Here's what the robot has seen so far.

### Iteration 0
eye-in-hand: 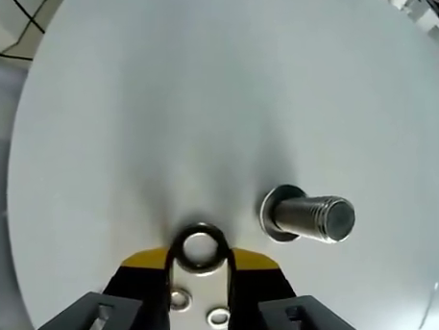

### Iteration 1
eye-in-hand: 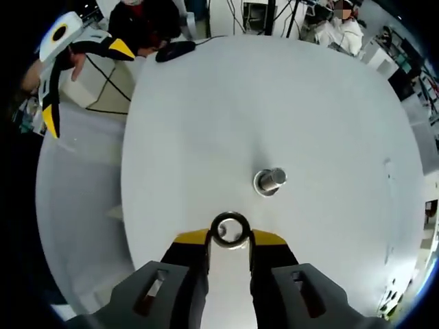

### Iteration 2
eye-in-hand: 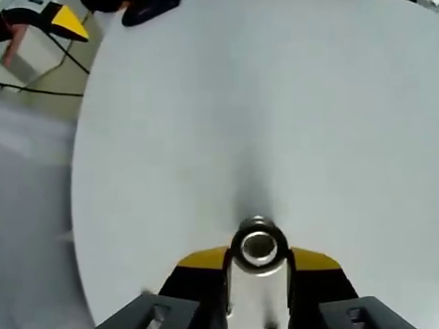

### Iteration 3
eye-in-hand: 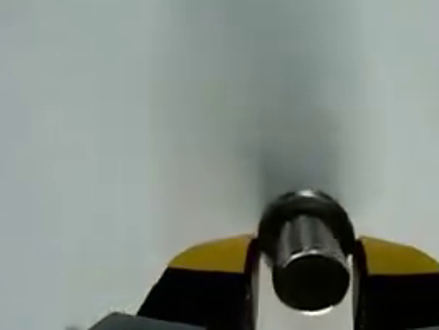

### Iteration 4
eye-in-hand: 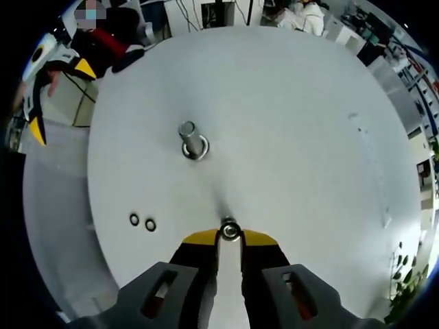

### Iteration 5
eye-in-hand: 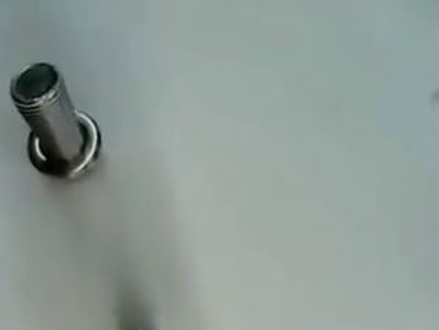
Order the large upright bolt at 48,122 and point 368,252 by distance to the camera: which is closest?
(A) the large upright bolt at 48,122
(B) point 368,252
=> (A)
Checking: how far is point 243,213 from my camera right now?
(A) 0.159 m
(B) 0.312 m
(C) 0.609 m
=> (A)
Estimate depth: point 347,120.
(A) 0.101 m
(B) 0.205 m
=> (B)
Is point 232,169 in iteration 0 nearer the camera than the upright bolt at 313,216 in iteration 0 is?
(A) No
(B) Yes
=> (A)
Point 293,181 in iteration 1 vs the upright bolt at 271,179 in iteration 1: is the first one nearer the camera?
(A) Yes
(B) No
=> (B)
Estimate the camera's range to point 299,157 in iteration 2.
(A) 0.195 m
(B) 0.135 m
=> (A)
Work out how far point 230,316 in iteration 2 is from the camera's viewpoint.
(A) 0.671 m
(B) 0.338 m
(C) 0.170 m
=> (C)
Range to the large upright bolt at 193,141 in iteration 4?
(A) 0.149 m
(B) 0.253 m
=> (A)
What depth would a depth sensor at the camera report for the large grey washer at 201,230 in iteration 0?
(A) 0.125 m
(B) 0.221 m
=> (A)
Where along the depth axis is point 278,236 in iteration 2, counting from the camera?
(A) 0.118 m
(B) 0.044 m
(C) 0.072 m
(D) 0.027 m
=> (A)
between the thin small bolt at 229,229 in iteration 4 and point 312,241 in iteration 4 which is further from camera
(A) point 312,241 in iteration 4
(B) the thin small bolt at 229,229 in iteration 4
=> (A)
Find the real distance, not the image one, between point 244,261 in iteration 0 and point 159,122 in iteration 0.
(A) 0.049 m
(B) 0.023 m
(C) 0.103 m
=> (C)
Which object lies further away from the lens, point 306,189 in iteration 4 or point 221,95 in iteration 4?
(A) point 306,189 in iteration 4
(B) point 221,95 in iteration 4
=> (B)
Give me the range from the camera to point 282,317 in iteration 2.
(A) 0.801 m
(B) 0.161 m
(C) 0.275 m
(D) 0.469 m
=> (B)
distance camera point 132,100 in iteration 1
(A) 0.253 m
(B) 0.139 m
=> (A)
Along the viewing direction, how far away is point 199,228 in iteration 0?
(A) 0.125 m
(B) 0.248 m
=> (A)
